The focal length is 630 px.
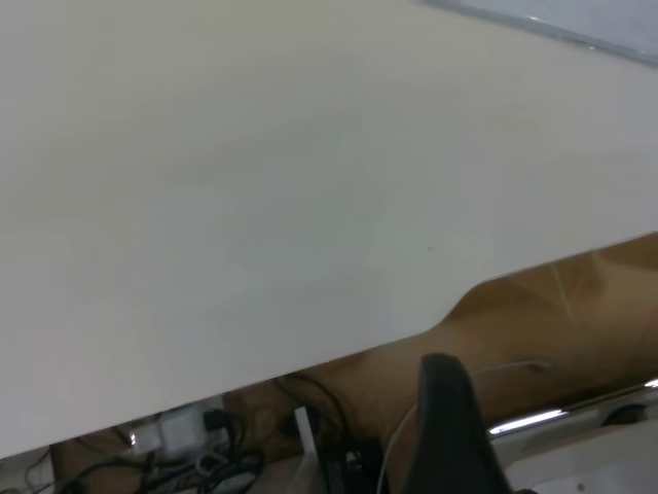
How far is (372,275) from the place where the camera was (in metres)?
0.474

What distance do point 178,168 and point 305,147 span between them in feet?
0.331

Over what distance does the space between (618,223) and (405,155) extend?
167 millimetres

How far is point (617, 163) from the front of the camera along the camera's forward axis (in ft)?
1.584

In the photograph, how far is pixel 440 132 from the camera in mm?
491

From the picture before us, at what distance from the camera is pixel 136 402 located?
46.4 cm

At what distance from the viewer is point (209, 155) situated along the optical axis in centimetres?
49.4

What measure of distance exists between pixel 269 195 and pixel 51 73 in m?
0.203

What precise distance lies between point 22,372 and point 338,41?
0.350 m

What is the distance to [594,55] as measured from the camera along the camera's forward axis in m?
0.496

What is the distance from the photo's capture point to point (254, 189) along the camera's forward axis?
488 millimetres

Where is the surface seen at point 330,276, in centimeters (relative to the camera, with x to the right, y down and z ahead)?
(-0.4, 1.6, 47.4)

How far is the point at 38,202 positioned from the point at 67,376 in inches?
5.37

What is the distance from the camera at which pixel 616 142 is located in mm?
485

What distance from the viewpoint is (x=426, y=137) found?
0.491 metres

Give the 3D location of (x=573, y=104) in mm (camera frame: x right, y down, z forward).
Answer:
(183, -116, 491)

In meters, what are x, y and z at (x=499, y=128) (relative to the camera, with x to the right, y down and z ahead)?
(0.126, -0.098, 0.490)

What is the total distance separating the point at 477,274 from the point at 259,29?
0.853ft
